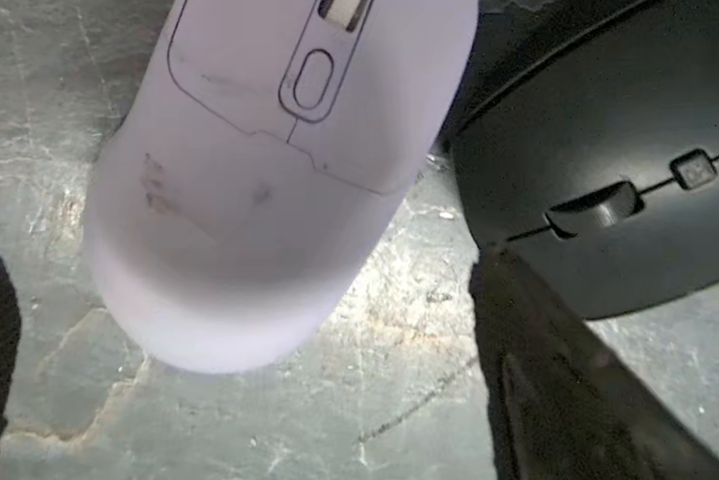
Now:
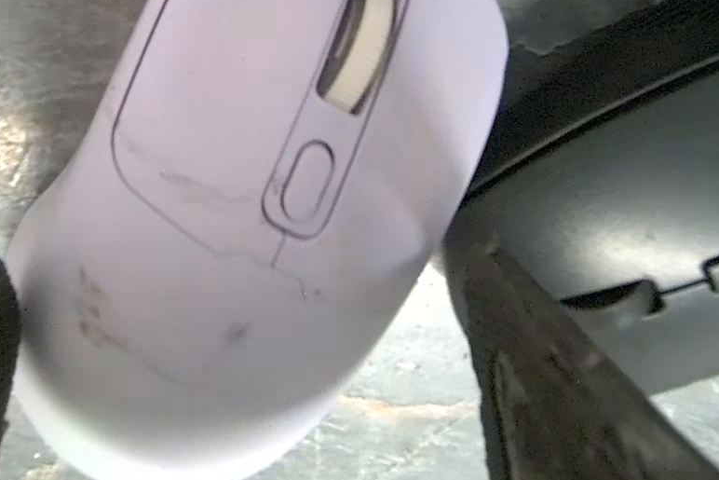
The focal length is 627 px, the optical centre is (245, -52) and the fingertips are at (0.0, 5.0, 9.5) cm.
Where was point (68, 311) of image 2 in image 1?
[137, 190]
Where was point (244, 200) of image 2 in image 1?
[265, 92]
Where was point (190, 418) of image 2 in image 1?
[233, 277]
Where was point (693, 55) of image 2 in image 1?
out of view
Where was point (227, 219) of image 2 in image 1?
[253, 107]
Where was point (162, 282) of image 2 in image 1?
[205, 155]
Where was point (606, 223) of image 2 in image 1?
[585, 134]
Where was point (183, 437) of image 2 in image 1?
[230, 298]
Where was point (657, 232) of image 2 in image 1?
[629, 139]
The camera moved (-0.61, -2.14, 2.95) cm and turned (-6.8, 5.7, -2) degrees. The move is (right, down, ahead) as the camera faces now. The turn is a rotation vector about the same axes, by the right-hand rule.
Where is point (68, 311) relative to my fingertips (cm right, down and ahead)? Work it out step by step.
Match in image 1: (137, 190)
Lens distortion: small
Without the rotation = (137, 190) rotated by (6.8, -5.7, 2) degrees = (70, 107)
Shift in y = 107 − 311 = -204 px
Pixels from centre = 107 − (-52) = 159 px
Depth = (focal length × move down − pixels from centre × move ahead) ÷ shift = (627 × (-2.14) − 159 × 2.95) ÷ (-204) = (-1341.78 − 469.05) ÷ (-204) = -1810.83 ÷ (-204) = 8.9 cm
Right of the camera ≈ -2.5 cm
Down from the camera ≈ 4.8 cm
Offset = (right, down, depth) − fingertips = (-2.5, 4.8, 8.9) − (0.0, 5.0, 9.5) = (-2.5, -0.2, -0.6) cm
Between the fingers? maybe
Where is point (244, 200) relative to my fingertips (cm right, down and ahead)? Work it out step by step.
Match in image 1: (265, 92)
Lens distortion: small
Without the rotation = (265, 92) rotated by (6.8, -5.7, 2) degrees = (199, 15)
Shift in y = 15 − 200 = -185 px
Pixels from centre = 15 − (-52) = 67 px
Depth = (focal length × move down − pixels from centre × move ahead) ÷ shift = (627 × (-2.14) − 67 × 2.95) ÷ (-185) = (-1341.78 − 197.65) ÷ (-185) = -1539.43 ÷ (-185) = 8.3 cm
Right of the camera ≈ 0.0 cm
Down from the camera ≈ 3.1 cm
Offset = (right, down, depth) − fingertips = (0.0, 3.1, 8.3) − (0.0, 5.0, 9.5) = (0.0, -1.9, -1.2) cm
Between the fingers? no
